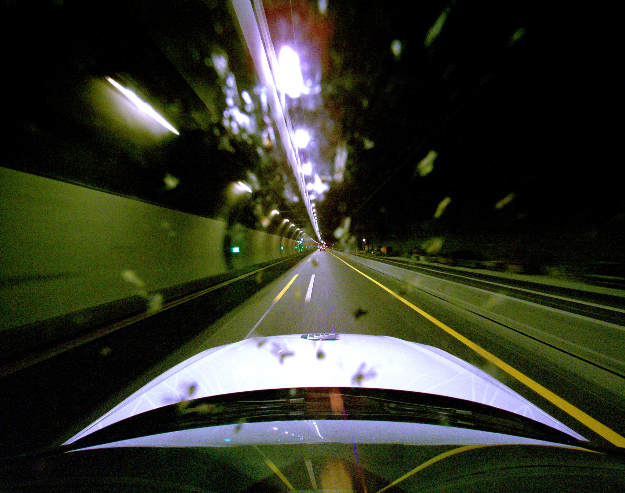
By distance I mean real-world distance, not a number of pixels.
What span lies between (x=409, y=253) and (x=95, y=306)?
25.2 meters

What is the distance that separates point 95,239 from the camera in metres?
6.27

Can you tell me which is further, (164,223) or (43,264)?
(164,223)

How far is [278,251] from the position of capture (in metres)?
33.4

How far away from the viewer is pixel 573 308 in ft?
17.8

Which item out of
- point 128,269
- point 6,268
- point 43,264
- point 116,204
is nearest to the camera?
point 6,268

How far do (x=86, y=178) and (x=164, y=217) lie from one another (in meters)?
3.13

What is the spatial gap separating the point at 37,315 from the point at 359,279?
9483mm

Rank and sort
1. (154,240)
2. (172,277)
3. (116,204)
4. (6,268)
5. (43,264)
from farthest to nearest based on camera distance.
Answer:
(172,277)
(154,240)
(116,204)
(43,264)
(6,268)

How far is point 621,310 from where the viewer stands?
517cm

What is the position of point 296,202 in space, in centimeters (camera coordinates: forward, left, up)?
(1923, 167, 346)

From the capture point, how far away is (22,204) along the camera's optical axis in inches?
184

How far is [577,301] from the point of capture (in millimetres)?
5993

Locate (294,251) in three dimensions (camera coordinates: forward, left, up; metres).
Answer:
(52.26, 4.96, -1.41)

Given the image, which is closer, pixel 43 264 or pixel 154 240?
pixel 43 264

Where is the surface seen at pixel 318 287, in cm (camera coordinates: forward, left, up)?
(864, -7, -156)

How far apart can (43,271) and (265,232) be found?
1962 cm

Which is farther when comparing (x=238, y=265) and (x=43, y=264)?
(x=238, y=265)

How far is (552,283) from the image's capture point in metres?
8.87

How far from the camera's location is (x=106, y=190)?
6.33 metres

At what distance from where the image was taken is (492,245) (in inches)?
584

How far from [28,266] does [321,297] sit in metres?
6.55

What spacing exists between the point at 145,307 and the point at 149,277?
108 inches
